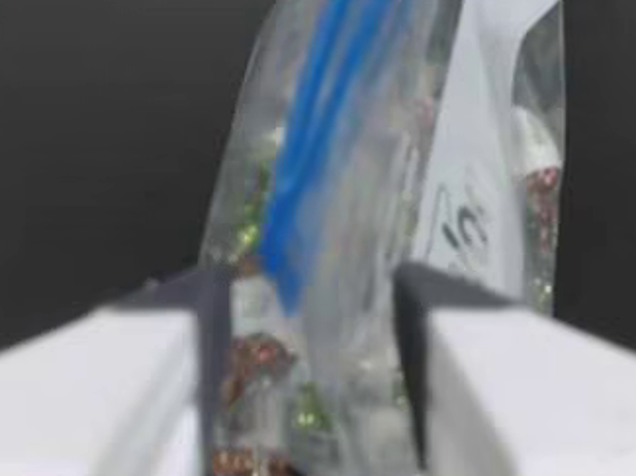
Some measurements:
Estimate how far from the lens the surface at (578,163) is. Round it. Answer: 37 cm
What's the camera's distance to the surface at (167,112)? Round it. Answer: 37 cm
Find the distance between the surface at (625,263) and the camera. Round it. Answer: 35 cm
Estimate the camera's range to the surface at (586,300). Round it. Answer: 34 cm
45 cm: is the surface at (98,286) farther than that from the camera? Return a boolean. Answer: false
How far from the camera would you say the surface at (96,292) is? Round it. Answer: 33 cm
What's the distance to the surface at (8,312) from the camera position? Round it. Answer: 33 cm
